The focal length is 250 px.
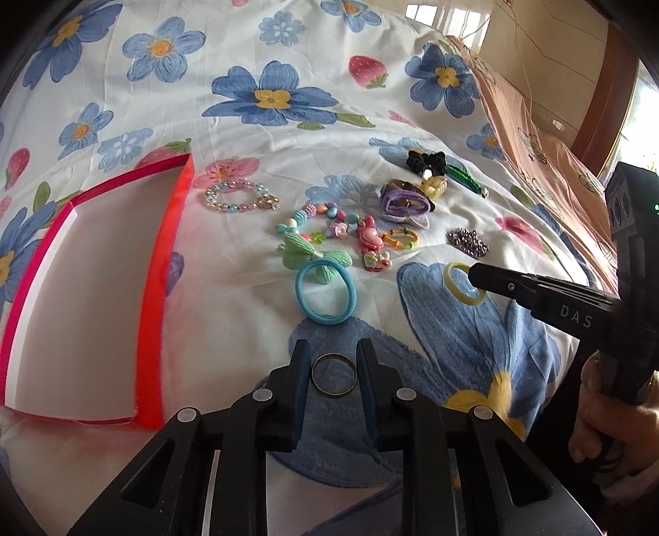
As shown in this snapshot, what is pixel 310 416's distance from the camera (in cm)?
10.9

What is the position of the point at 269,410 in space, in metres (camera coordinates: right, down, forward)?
(-0.021, 0.042, 0.073)

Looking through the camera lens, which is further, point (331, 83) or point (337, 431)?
point (331, 83)

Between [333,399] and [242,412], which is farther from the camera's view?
[333,399]

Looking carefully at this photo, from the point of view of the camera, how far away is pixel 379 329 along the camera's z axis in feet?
0.496

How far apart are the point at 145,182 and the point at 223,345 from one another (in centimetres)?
25.7

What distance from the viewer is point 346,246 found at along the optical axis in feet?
0.679

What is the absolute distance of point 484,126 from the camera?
50.4cm

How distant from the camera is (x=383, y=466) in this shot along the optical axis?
0.096 m

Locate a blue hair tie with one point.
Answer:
(325, 295)

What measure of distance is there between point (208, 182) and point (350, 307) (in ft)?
0.726

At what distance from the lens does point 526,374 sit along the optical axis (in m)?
0.146

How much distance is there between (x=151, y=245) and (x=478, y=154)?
73.6 centimetres

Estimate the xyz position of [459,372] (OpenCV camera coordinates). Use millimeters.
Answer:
(78, 56, 137)

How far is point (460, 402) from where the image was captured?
125 mm

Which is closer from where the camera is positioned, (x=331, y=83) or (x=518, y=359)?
(x=518, y=359)

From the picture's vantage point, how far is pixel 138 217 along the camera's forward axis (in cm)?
20.2

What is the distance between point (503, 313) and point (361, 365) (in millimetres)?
143

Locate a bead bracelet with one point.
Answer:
(241,199)

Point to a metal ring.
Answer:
[333, 380]
